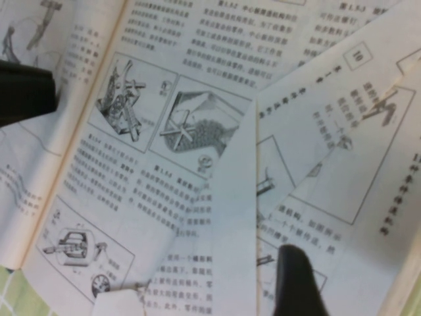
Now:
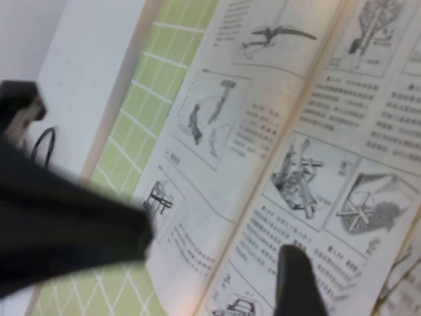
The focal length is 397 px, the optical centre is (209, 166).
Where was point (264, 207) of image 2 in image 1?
[90, 136]
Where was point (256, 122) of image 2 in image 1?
[76, 44]
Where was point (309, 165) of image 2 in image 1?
[133, 87]
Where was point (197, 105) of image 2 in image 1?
[11, 28]
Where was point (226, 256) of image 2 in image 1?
[54, 191]
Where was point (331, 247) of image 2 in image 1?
[157, 166]
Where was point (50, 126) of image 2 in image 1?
out of view
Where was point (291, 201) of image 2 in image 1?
[117, 126]
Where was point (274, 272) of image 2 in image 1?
[104, 199]
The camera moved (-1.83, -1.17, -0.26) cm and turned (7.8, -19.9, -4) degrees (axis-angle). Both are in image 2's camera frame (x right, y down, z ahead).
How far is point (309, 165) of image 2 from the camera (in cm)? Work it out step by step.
Same point in image 1: (133, 87)
Lens distortion: small
Without the rotation = (133, 87) rotated by (-7.8, 19.9, 4) degrees = (276, 143)
Parallax in x = 276 - 309 = -33 px
Pixels from centre = 276 - 209 = 67 px
Depth = (focal length · move right - pixels from centre · move ahead) / parallax = (397 · (-1.83) - 67 · (-0.26)) / (-33) = (-726.51 - (-17.42)) / (-33) = -709.09 / (-33) = 21.5 cm
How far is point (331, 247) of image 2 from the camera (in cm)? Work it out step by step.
Same point in image 1: (157, 166)
Lens distortion: small
Without the rotation = (157, 166) rotated by (-7.8, 19.9, 4) degrees = (295, 223)
Parallax in x = 295 - 331 = -36 px
Pixels from centre = 295 - 209 = 86 px
Depth = (focal length · move right - pixels from centre · move ahead) / parallax = (397 · (-1.83) - 86 · (-0.26)) / (-36) = (-726.51 - (-22.36)) / (-36) = -704.15 / (-36) = 19.6 cm
